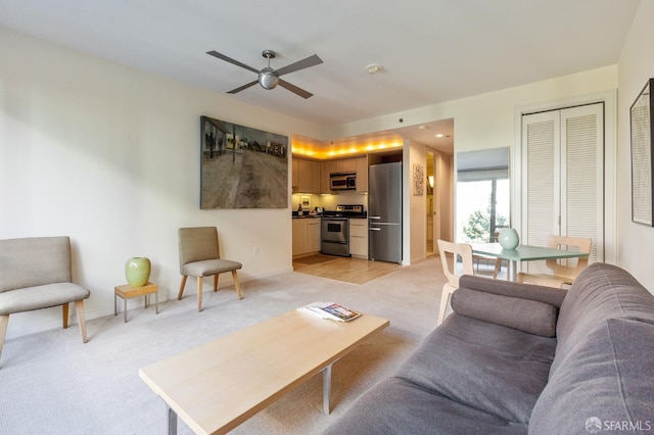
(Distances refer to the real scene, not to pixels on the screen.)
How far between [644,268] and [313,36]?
3108 mm

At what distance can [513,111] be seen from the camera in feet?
12.5

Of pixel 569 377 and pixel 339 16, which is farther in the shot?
pixel 339 16

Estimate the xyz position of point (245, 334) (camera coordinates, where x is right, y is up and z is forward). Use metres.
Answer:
(-0.47, -0.68, 1.75)

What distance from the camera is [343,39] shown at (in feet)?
8.79

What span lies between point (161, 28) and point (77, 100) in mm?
1188

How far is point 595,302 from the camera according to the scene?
1152 mm

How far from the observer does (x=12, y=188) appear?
2562 mm

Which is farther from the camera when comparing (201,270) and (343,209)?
(343,209)

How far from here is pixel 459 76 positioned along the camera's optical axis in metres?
3.47

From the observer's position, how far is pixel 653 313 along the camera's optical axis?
859mm

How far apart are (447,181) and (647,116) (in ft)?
18.4

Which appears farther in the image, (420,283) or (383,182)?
(383,182)

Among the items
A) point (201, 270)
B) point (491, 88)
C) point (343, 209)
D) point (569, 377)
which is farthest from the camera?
point (343, 209)

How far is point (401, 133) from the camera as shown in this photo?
524 centimetres

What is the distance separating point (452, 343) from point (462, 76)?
125 inches

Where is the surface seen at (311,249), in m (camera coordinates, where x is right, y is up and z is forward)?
(-0.36, -0.73, 6.83)

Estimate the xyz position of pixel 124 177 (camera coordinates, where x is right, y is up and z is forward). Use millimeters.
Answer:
(-2168, 431, 3207)

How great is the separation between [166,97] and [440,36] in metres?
3.04

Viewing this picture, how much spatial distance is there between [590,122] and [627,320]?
12.0ft

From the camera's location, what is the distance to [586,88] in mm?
3367

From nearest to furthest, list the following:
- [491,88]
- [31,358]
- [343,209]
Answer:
[31,358] → [491,88] → [343,209]

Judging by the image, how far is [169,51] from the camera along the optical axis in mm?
2893
